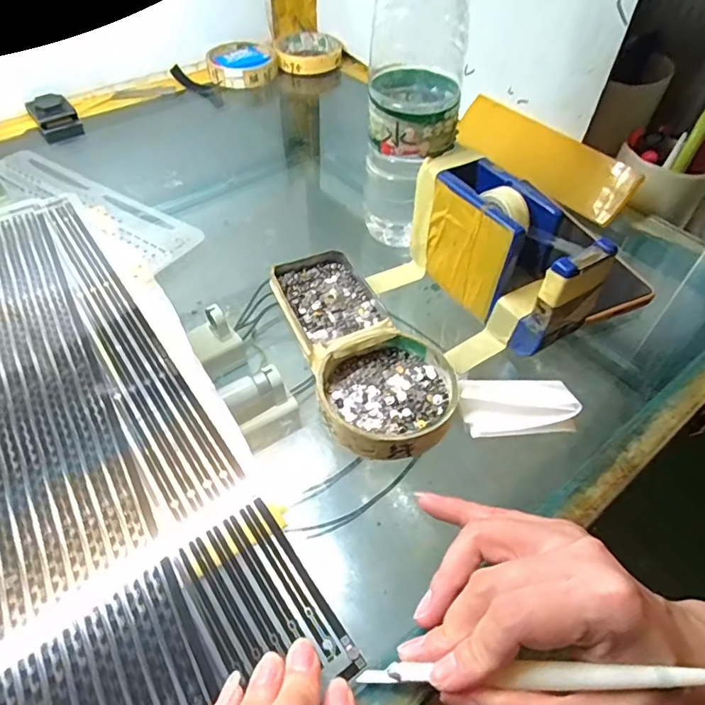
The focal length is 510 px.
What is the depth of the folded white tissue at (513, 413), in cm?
30.6
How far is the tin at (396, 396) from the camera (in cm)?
30.3
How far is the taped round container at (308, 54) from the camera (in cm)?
64.9
